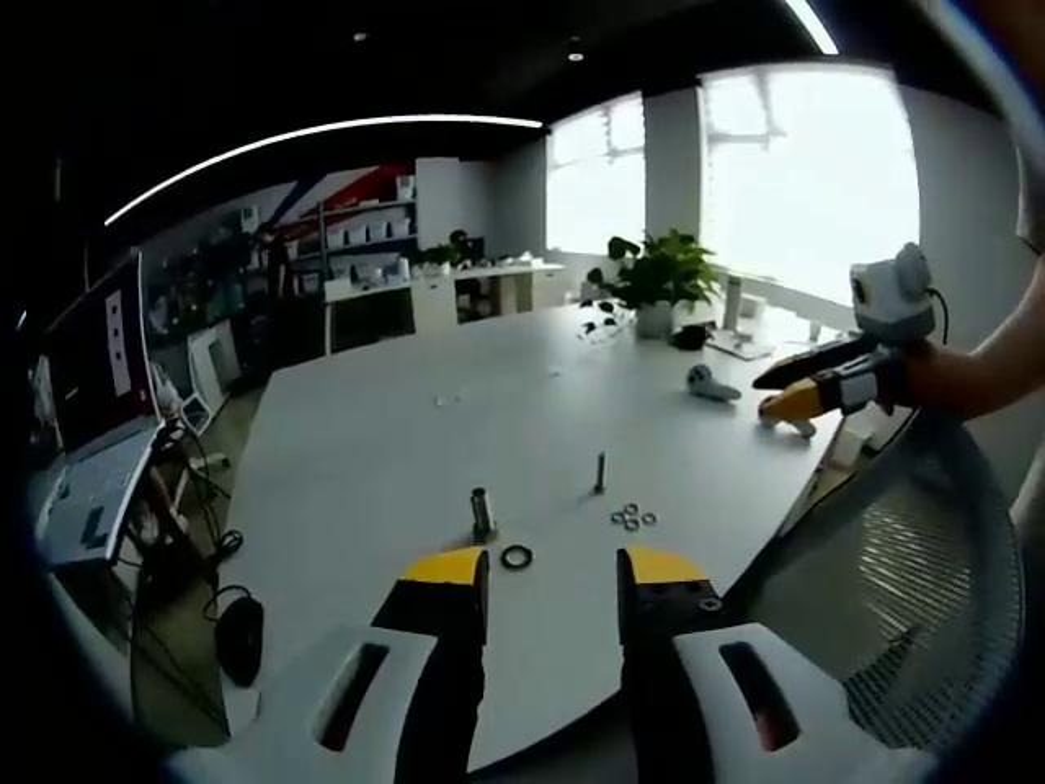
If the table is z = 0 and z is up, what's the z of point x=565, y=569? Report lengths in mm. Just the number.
0
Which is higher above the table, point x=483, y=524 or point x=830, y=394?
point x=830, y=394
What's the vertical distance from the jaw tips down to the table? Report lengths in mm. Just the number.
203
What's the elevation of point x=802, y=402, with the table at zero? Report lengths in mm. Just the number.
211
